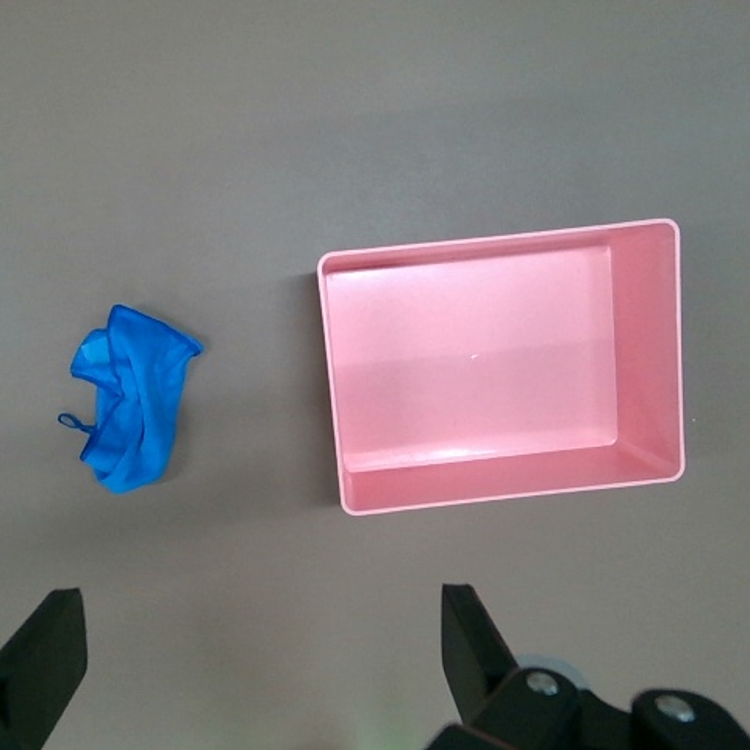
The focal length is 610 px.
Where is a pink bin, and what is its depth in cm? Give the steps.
Position in the image: (503, 366)
Edges: (331, 385), (679, 349)
Span in the image = sqrt((679 - 331)**2 + (385 - 349)**2) = 350 px
Physical span ~ 32.9 cm
Depth = focal length * physical span / span in the image = 610 * 32.9 / 350 = 57.3 cm
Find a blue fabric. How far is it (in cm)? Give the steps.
Position in the image: (135, 358)
Edges: (99, 480), (149, 316)
Span in the image = sqrt((149 - 99)**2 + (480 - 316)**2) = 171 px
Physical span ~ 17.7 cm
Depth = focal length * physical span / span in the image = 610 * 17.7 / 171 = 63.1 cm
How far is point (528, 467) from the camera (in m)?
0.618
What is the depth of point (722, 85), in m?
0.603
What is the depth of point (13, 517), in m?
0.663
